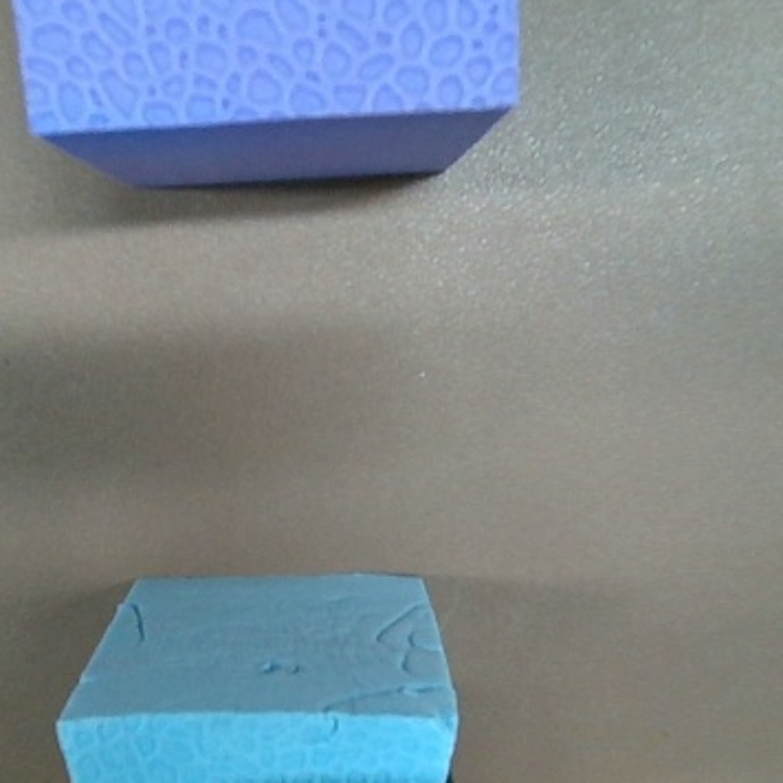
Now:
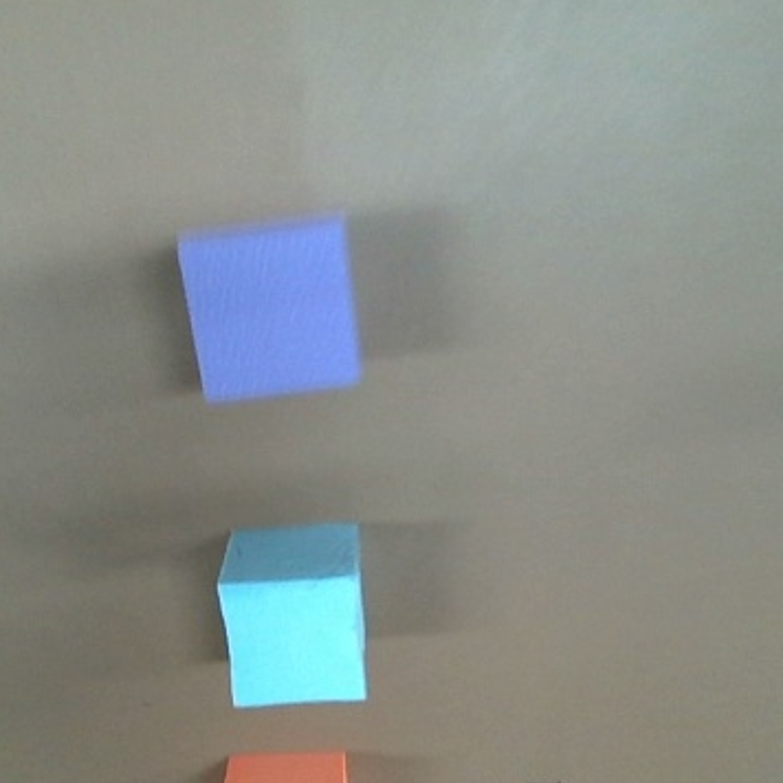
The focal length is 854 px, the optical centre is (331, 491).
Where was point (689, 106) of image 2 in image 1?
out of view
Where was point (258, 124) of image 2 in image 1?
out of view
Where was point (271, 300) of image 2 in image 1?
out of view
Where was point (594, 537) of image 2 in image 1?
out of view
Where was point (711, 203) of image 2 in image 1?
out of view
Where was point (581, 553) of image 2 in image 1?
out of view
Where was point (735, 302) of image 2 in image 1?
out of view
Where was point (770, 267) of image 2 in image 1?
out of view
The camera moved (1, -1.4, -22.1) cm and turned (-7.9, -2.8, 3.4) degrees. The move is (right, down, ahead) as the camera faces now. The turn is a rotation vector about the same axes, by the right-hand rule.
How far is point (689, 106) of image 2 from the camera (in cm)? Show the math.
In image 1: out of view, so can't triangulate
Estimated depth ≈ 33.2 cm
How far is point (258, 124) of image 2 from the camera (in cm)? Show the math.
In image 1: out of view, so can't triangulate
Estimated depth ≈ 33.8 cm
